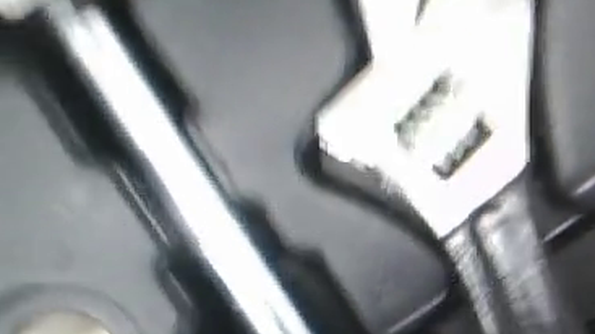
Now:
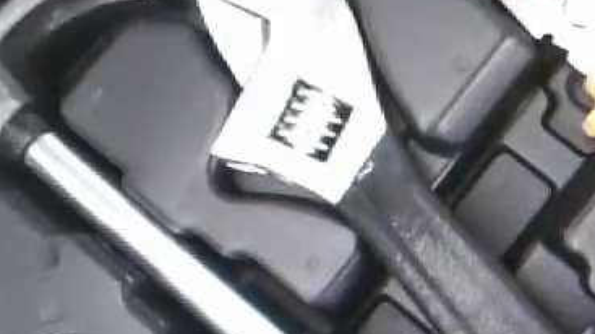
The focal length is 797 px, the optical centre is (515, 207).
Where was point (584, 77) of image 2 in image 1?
out of view
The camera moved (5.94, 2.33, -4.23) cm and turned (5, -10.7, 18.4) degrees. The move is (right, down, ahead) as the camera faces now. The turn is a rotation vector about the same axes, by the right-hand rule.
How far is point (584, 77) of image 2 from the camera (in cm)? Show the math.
Match in image 1: out of view, so can't triangulate
Estimated depth ≈ 20.7 cm
